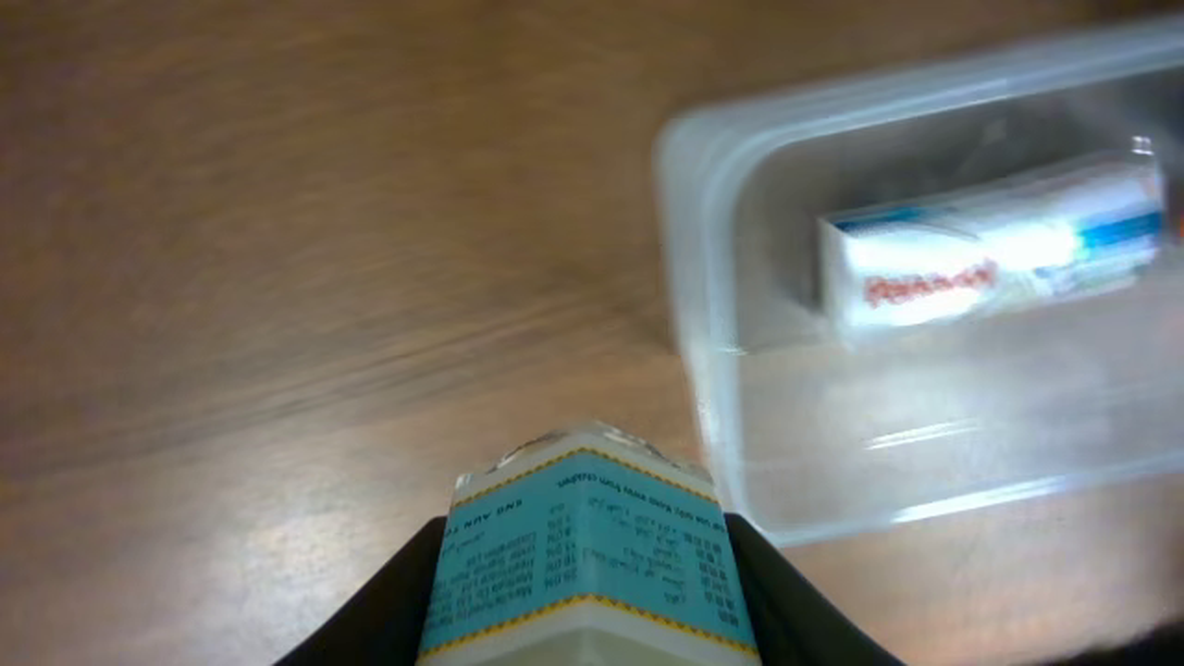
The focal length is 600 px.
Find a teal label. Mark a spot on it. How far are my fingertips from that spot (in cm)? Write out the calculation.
Where the fingertips would meet: at (588, 547), depth ≈ 9.5 cm
Teal label: at (589, 533), depth ≈ 6.9 cm
Forward = object depth − fingertip depth = 6.9 − 9.5 = -2.6 cm
Right of the fingertips ≈ 0.0 cm
Down from the fingertips ≈ -1.1 cm
Total distance = √(forward² + right² + down²) = √((-2.6)² + 0.0² + (-1.1)²) = 2.8 cm
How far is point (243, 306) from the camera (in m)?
0.239
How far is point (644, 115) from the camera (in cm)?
22.5
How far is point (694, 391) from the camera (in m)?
0.279
